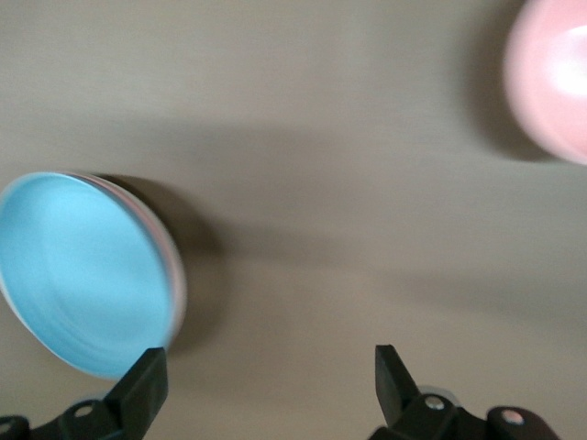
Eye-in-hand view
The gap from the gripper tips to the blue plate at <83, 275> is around 292 millimetres.
